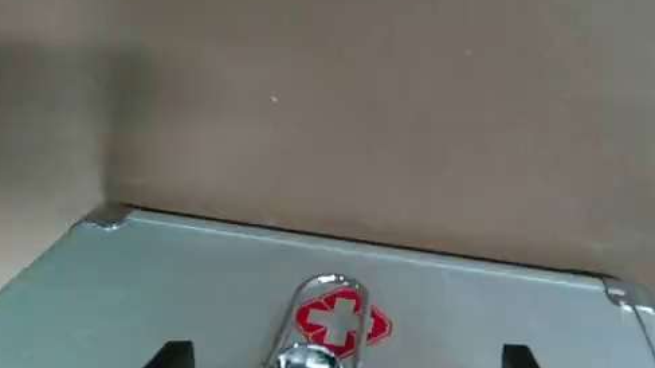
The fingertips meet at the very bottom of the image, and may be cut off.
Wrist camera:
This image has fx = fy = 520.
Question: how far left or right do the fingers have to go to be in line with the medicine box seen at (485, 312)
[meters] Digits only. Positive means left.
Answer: -0.047

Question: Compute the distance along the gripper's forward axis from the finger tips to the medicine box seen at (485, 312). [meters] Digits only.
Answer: 0.037

